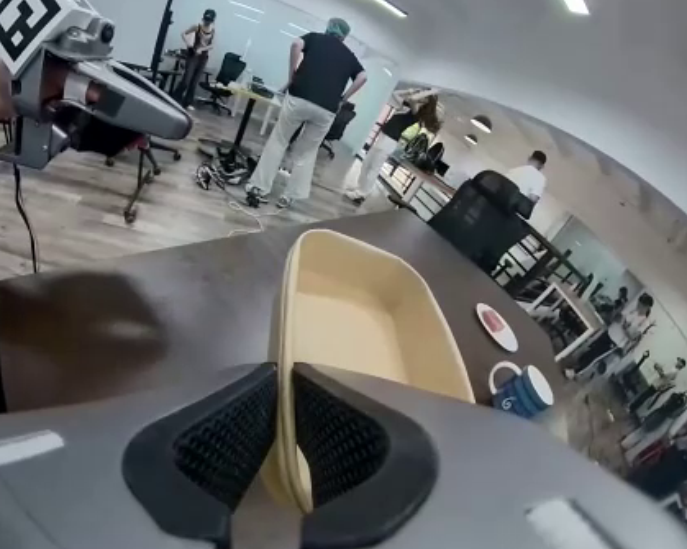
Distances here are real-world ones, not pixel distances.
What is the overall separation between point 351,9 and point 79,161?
4.91 metres

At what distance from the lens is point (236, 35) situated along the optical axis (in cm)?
274.7

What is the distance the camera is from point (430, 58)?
12.265ft

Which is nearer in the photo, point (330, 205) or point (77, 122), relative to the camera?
point (77, 122)

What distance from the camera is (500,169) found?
16.199ft

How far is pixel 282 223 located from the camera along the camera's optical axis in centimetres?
197.3

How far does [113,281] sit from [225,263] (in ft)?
0.49

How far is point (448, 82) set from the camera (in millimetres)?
3514

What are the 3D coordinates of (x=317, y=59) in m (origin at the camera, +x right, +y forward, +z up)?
(-0.118, 1.398, 1.550)

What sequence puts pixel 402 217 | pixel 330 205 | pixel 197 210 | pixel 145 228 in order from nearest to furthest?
1. pixel 402 217
2. pixel 145 228
3. pixel 197 210
4. pixel 330 205

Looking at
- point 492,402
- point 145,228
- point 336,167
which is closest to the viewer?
point 492,402

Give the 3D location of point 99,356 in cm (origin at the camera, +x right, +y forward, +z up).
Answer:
(-21.6, 15.8, -8.7)

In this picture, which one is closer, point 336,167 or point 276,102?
point 276,102

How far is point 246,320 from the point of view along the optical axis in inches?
11.31

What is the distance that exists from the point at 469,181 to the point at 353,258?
1.76 meters

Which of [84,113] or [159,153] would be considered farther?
[159,153]

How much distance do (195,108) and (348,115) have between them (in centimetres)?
262.5

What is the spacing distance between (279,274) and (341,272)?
20.5cm

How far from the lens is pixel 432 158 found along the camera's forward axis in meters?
2.94

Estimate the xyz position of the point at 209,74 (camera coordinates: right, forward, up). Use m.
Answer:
(-2.135, 2.906, 3.359)

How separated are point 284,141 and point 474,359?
76.37 inches

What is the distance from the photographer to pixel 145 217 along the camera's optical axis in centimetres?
119.7

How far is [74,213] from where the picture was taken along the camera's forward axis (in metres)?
0.89
